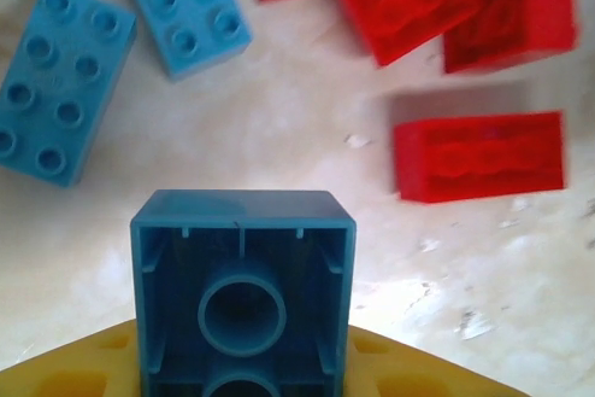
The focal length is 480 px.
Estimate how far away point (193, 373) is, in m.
0.08
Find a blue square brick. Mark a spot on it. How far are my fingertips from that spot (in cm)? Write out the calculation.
Where the fingertips would meet: at (243, 347), depth ~ 9.4 cm
Blue square brick: at (242, 272), depth ~ 7.6 cm
Ahead = object depth - fingertip depth = 7.6 - 9.4 = -1.8 cm
Right of the fingertips ~ 0.0 cm
Down from the fingertips ~ -1.9 cm
Straight-line distance = sqrt(ahead**2 + right**2 + down**2) = sqrt((-1.8)**2 + 0.0**2 + (-1.9)**2) = 2.6 cm
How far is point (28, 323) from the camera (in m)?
0.17
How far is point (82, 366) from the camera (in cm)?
7.2
